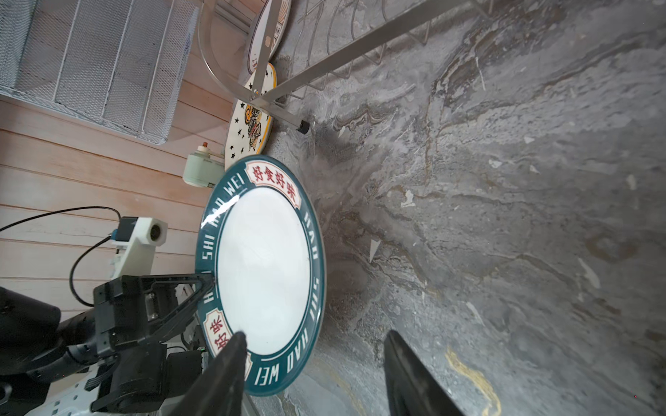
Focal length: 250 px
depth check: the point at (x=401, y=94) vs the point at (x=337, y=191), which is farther the point at (x=337, y=191)
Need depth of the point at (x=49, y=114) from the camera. 47.1 centimeters
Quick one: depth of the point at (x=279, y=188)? 21.3 centimeters
